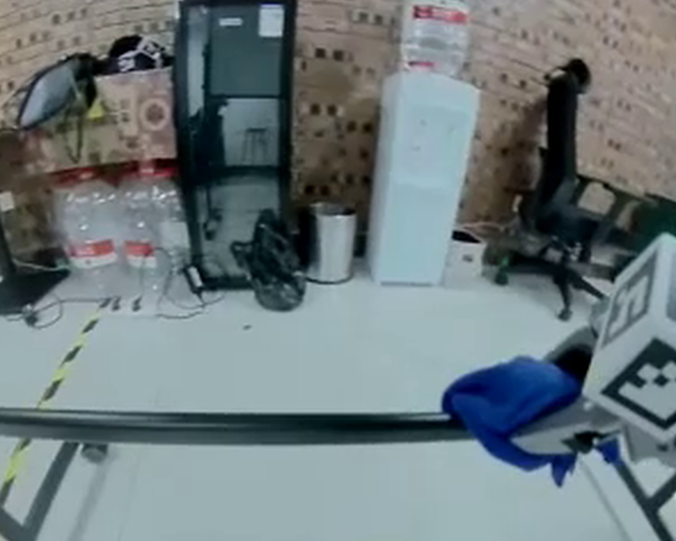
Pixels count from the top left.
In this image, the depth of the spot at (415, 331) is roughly 1038 millimetres.
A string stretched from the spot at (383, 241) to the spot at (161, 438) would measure 1100 millimetres.
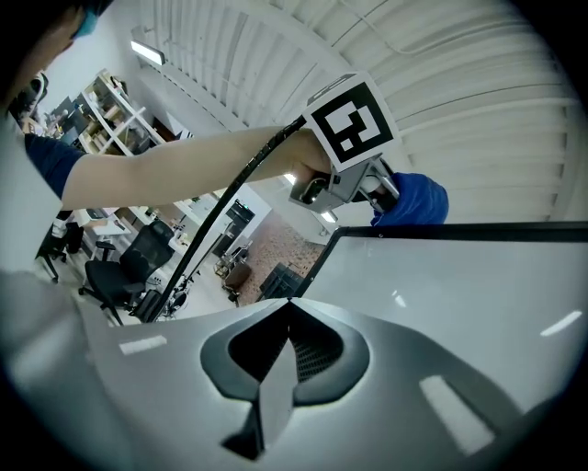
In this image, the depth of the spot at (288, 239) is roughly 2595 millimetres.
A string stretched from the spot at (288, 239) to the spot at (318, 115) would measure 2500 millimetres.
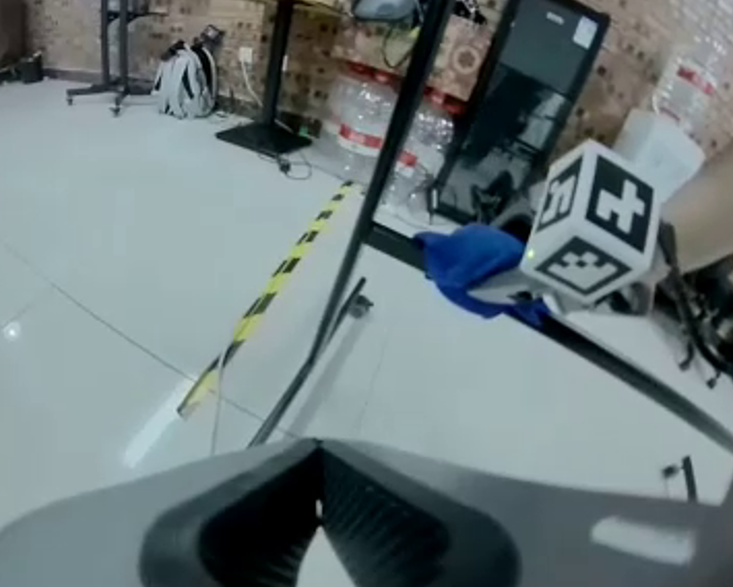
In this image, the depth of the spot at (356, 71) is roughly 1050 millimetres.
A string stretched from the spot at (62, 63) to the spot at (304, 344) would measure 3082 millimetres.
